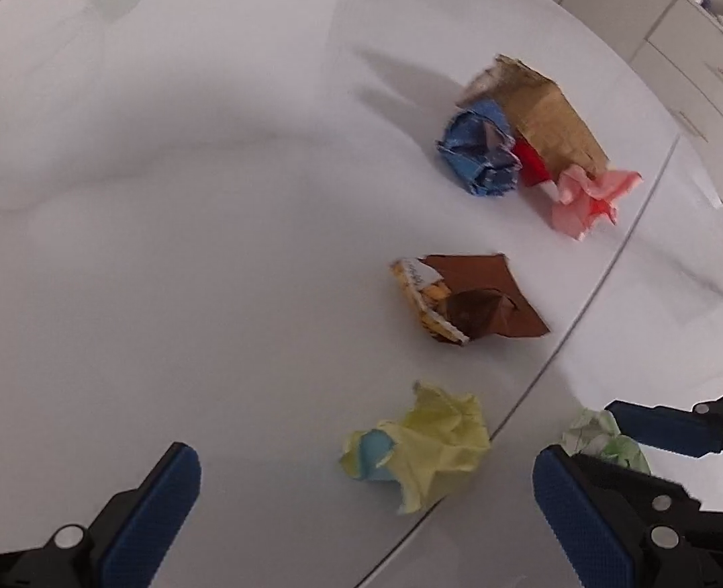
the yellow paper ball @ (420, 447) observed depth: 13.3cm
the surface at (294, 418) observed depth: 14.6cm
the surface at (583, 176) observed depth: 20.4cm
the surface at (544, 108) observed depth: 20.8cm
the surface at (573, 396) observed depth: 18.0cm
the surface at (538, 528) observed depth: 14.6cm
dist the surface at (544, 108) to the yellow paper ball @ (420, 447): 19.8cm
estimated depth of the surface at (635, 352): 20.4cm
